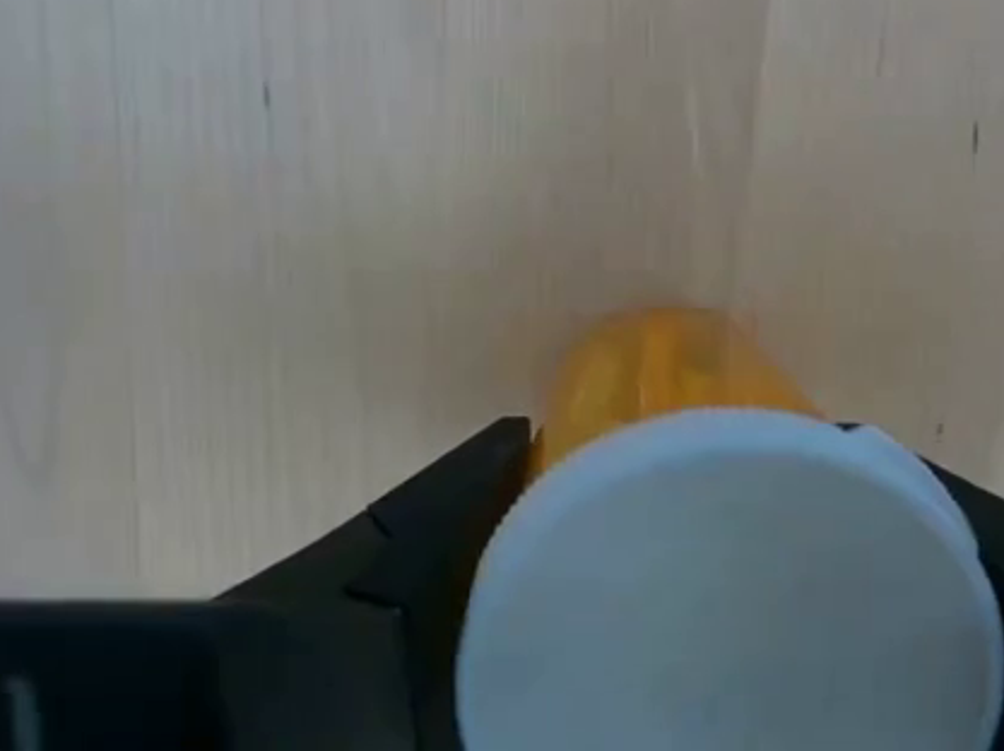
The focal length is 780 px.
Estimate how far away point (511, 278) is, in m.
0.121
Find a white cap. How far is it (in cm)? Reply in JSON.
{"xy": [735, 598], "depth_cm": 5.9}
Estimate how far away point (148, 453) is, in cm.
12.6
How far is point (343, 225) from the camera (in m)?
0.118
